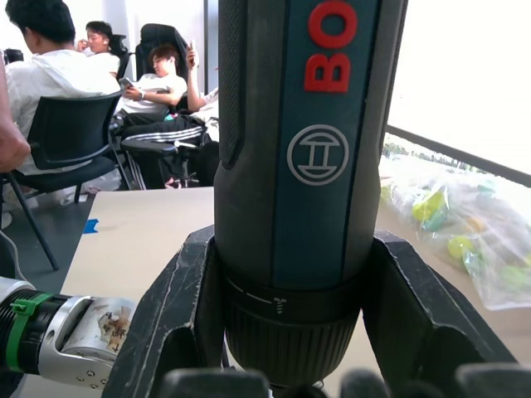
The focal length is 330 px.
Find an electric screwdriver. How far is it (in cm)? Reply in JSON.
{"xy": [303, 166], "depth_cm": 6.1}
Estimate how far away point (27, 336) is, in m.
0.23
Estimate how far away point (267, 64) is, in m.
0.06
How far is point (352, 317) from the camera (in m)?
0.08
